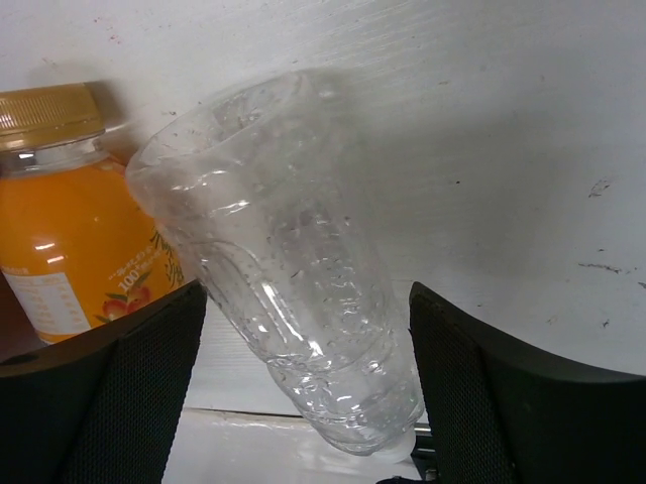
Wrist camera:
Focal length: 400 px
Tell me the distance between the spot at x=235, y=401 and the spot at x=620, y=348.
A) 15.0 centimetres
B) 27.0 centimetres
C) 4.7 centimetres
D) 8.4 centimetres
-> B
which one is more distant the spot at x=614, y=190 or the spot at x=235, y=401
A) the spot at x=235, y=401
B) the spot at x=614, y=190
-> A
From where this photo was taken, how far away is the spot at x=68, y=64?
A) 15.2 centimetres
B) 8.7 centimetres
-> A
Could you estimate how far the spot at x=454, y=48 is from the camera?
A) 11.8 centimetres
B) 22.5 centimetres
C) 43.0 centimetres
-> A
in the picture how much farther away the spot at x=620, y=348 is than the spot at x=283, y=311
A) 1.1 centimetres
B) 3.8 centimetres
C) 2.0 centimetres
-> B
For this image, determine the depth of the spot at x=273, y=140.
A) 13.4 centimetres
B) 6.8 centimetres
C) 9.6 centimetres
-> A
